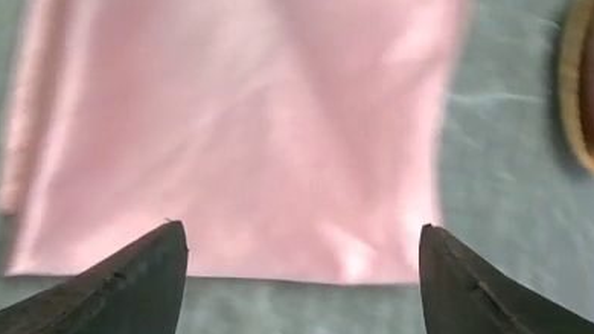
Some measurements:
Measured left/right from the fingertips, the napkin seen at <235, 48> sits 4 cm left.
In the pointing direction, the distance still to close between the jaws and the napkin seen at <235, 48> is 15 cm.
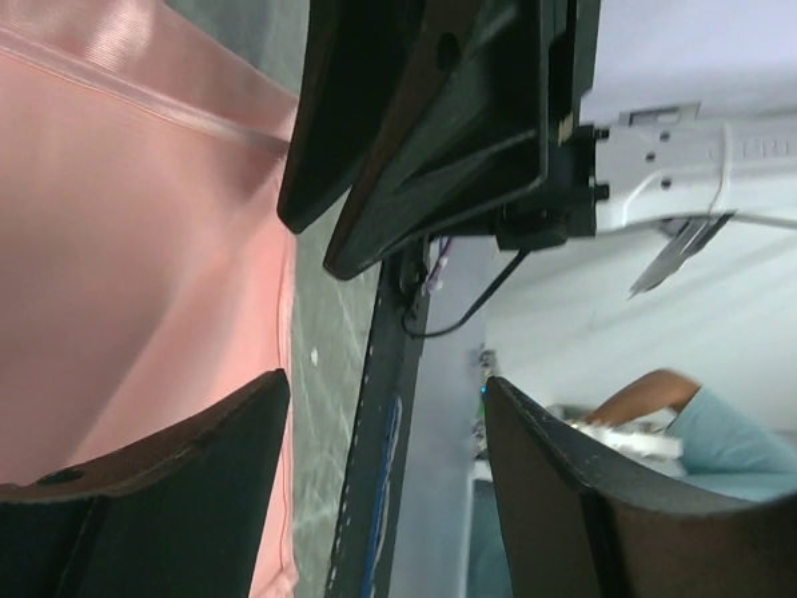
Measured left/right from the fingertips, the napkin seen at <127, 267> sits 8 cm left.
In the pointing direction, the distance still to close between the jaws and the napkin seen at <127, 267> is 3 cm.
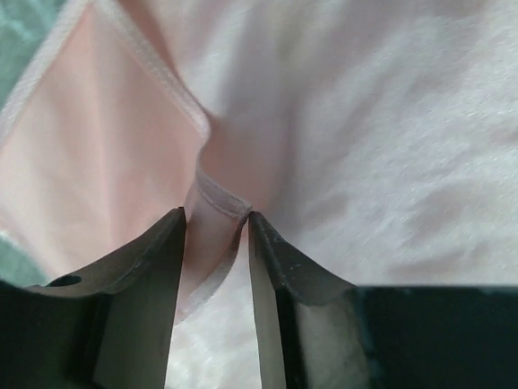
Measured left/right from the fingertips, the napkin seen at <375, 138> sits 7 cm right.
In the pointing direction, the distance still to close between the jaws and the napkin seen at <375, 138> is 2 cm.
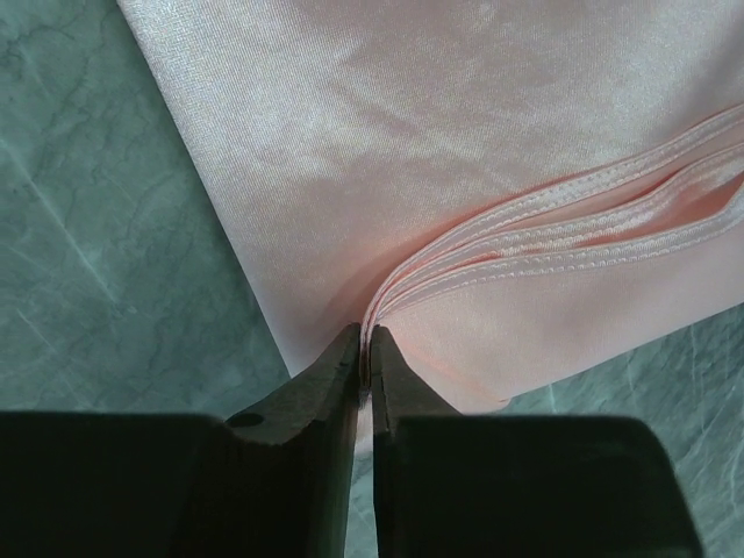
Measured left/right from the fingertips, the stacked hems seen at <488, 262> sits 4 cm right.
In the pointing direction, the distance still to close between the jaws and the stacked hems seen at <488, 262> is 3 cm.
